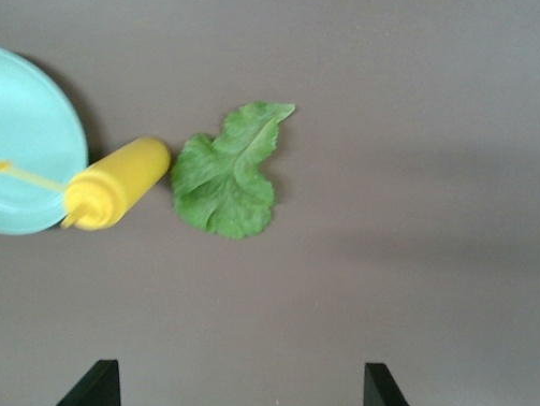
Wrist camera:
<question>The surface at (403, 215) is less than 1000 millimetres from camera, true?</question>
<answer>Yep.</answer>
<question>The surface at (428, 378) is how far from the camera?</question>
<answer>The depth is 530 millimetres.</answer>
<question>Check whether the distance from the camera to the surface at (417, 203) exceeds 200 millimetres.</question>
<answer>Yep.</answer>
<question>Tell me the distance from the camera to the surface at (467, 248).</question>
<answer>466 millimetres.</answer>
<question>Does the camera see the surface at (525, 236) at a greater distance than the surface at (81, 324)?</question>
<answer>Nope.</answer>
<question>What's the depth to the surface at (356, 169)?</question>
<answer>Approximately 444 millimetres.</answer>
